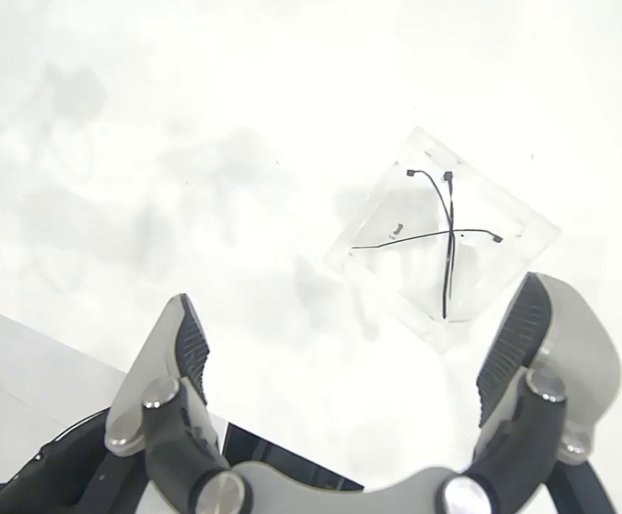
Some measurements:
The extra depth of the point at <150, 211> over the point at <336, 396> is 38 mm.
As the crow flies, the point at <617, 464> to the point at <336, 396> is 191 mm.
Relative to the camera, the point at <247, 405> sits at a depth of 276 mm.
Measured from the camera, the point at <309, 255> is 238 mm away.
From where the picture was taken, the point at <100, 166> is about 294 mm away.
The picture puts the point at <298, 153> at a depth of 231 mm.
